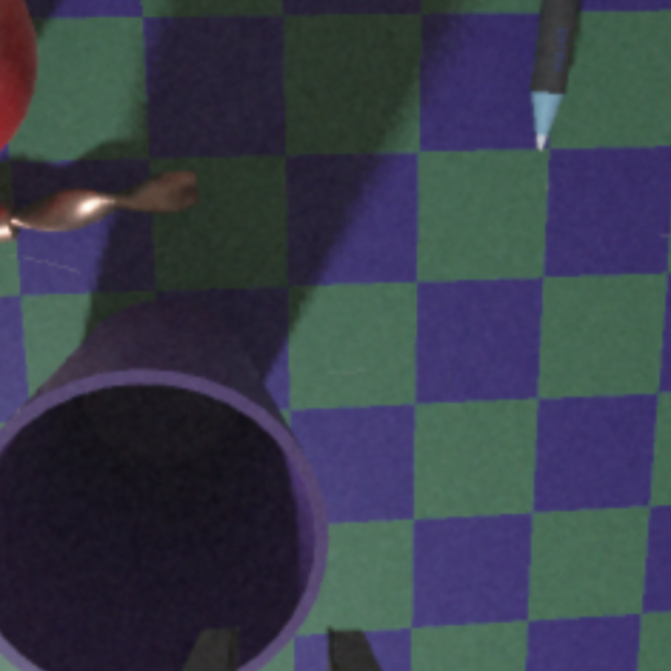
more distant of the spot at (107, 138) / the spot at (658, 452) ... The spot at (658, 452)
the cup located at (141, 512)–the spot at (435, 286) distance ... 11.3 cm
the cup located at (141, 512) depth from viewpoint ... 28.9 cm
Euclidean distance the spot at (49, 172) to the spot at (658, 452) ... 21.7 cm
